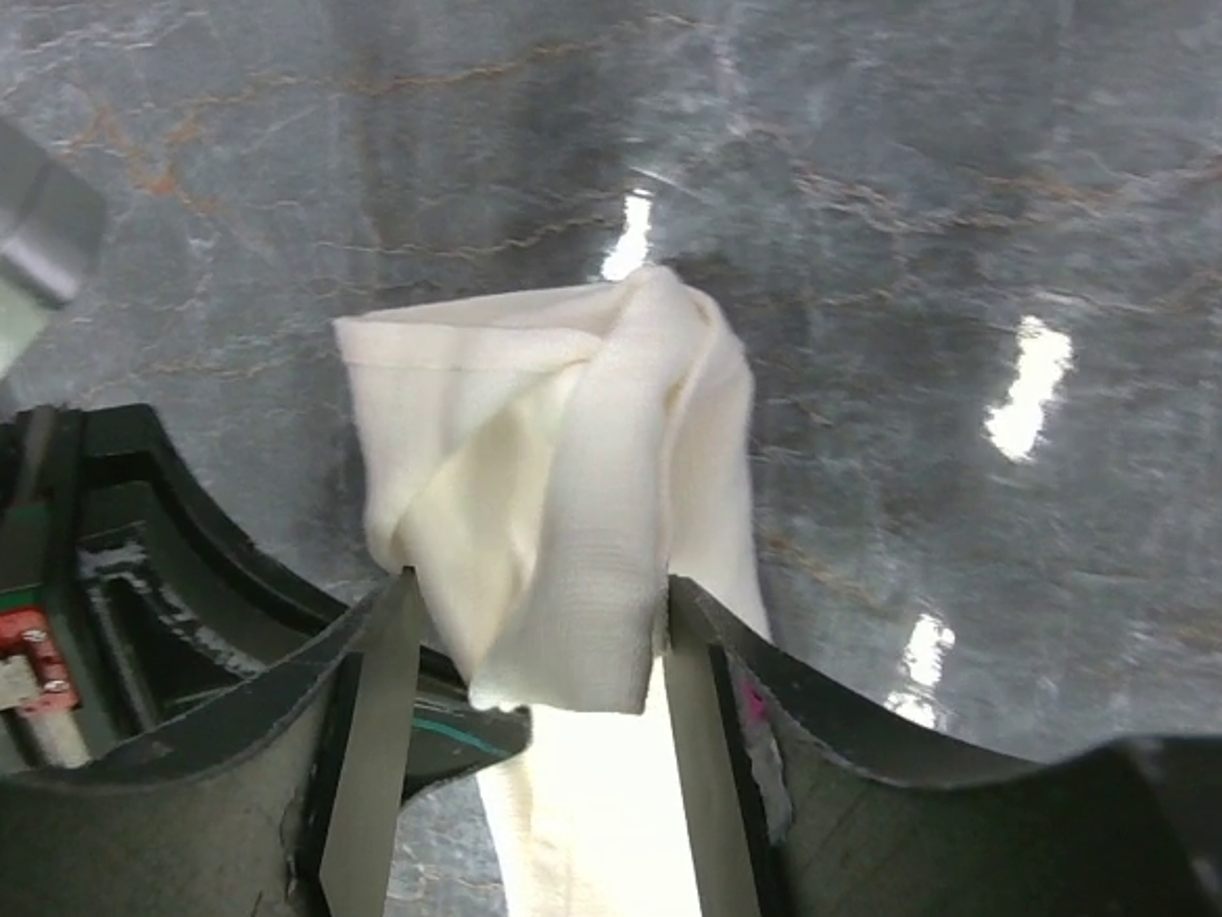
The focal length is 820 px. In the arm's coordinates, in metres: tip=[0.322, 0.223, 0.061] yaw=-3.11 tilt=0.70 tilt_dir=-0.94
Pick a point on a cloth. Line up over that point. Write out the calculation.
Cloth: pixel (556, 433)
Where the gripper would land: (555, 581)
Offset right in the image ≈ -0.007 m
Offset up in the image ≈ 0.023 m
Image right, in the arm's axes = (cos(yaw), sin(yaw)) = (cos(-3.11), sin(-3.11)) = (-1.000, -0.032)
Image up, in the arm's axes = (-sin(yaw), cos(yaw)) = (0.032, -1.000)
Move = offset right × image right + offset up × image up = -0.007 × (-1.000, -0.032) + 0.023 × (0.032, -1.000) = (0.008, -0.023) m
New position = tip + move = (0.322, 0.223) + (0.008, -0.023) = (0.330, 0.200) m
Length of the move = √(0.008² + (-0.023)²) = 0.024 m
Lined up before moving (within 0.02 m)? 0.024 ≥ 0.02, so no
